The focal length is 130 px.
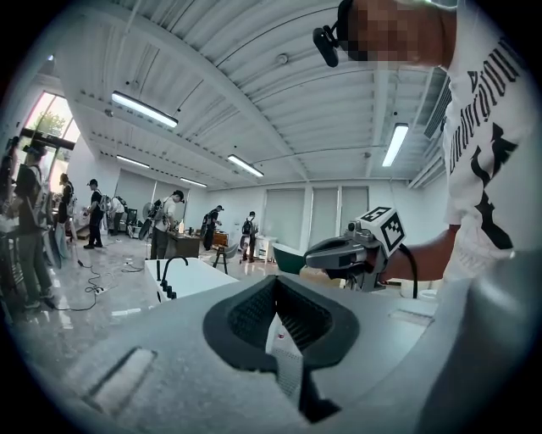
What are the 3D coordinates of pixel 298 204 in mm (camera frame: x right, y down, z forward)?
(887, -326, 4249)

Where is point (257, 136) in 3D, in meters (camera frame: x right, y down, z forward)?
(-0.295, -1.597, 2.391)

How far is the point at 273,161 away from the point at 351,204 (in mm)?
2596

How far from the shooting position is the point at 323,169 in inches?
135.76

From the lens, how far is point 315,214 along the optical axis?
397.6cm

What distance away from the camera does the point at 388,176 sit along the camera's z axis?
8.928 ft

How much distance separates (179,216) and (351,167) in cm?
686.9

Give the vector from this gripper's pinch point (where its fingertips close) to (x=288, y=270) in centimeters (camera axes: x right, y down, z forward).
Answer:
(43.9, 151.5, 324.9)

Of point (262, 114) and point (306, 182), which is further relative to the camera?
point (306, 182)

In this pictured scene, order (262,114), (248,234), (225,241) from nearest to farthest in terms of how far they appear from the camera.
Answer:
(262,114) → (248,234) → (225,241)

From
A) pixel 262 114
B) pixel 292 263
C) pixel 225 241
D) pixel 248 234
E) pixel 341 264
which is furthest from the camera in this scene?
pixel 225 241

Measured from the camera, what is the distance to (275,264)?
3966 mm

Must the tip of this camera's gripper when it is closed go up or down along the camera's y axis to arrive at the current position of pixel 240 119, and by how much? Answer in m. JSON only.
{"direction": "up", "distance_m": 1.720}

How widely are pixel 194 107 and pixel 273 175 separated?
310.1cm

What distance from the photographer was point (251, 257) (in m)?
3.984

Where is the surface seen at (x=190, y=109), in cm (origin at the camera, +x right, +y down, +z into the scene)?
(-139.1, -179.5, 160.1)

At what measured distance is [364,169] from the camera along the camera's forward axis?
2869mm

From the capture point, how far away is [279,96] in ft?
4.619

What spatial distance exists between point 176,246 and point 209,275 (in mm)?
1363

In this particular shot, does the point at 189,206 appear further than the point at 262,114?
Yes

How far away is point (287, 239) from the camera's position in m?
4.286

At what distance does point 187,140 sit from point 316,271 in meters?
4.038

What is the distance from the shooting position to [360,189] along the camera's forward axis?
3361mm

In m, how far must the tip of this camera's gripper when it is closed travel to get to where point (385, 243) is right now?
0.194

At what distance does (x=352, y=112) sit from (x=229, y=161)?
3.327 m

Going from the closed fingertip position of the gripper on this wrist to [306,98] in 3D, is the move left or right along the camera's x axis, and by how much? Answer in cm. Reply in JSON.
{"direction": "right", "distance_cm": 46.2}
